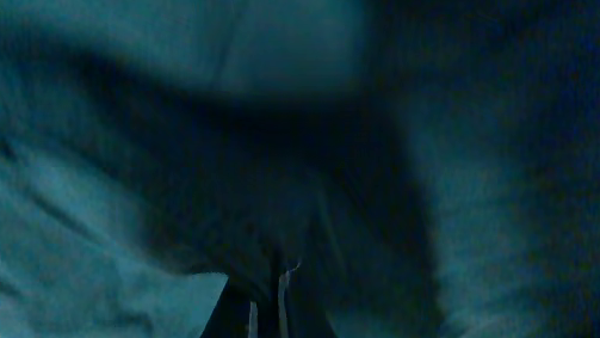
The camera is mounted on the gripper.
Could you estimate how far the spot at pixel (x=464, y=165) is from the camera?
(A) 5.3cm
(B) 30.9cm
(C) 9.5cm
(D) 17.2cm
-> (D)
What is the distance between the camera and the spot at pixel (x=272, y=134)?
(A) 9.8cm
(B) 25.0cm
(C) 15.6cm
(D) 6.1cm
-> (C)
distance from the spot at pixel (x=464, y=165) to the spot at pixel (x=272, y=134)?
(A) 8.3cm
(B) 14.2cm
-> (A)
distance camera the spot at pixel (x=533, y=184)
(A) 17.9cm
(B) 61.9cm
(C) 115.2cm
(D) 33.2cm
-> (A)
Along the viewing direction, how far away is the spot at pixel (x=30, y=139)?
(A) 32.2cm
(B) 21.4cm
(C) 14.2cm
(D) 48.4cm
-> (C)
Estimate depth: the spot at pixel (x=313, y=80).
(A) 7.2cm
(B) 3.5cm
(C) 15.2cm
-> (C)
